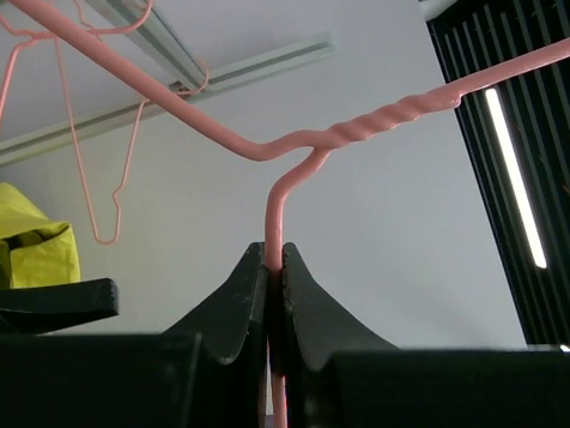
I'd like to know which is nearer the camera: the spot at pixel <190, 205> or the spot at pixel <569, 330>.
The nearer one is the spot at pixel <190, 205>.

I'd like to know which is nearer the camera: the spot at pixel <285, 35> or the spot at pixel <373, 405>.
The nearer one is the spot at pixel <373, 405>.

I'd like to know which is nearer the camera: the spot at pixel <10, 306> or the spot at pixel <250, 307>.
The nearer one is the spot at pixel <250, 307>.

does the spot at pixel <411, 82> exceed 0.5 metres in distance from the camera
Yes or no?
yes

How far do you reckon the spot at pixel <250, 307> is from the spot at pixel <373, 405>?
Around 0.063 metres, point to point.

Roughly how far is the spot at pixel <10, 306> from the spot at pixel <285, 35> in the actual scene?
Around 0.736 metres, point to point.

